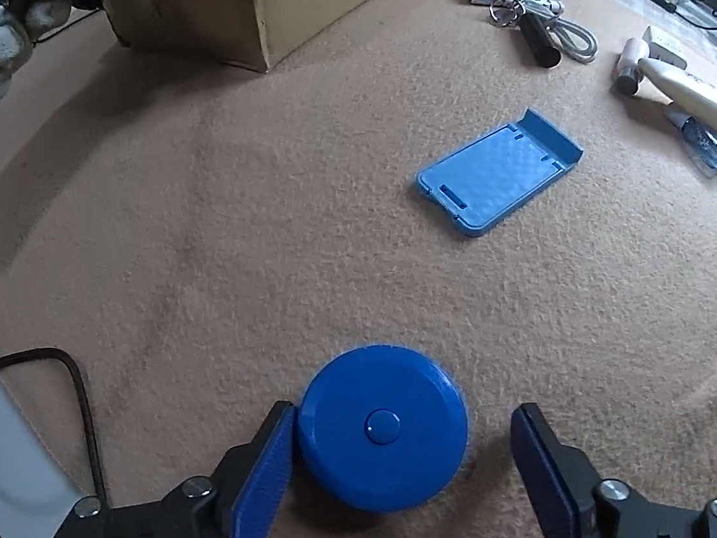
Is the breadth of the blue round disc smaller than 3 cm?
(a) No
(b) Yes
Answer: (a) No
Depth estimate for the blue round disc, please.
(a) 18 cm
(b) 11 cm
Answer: (b) 11 cm
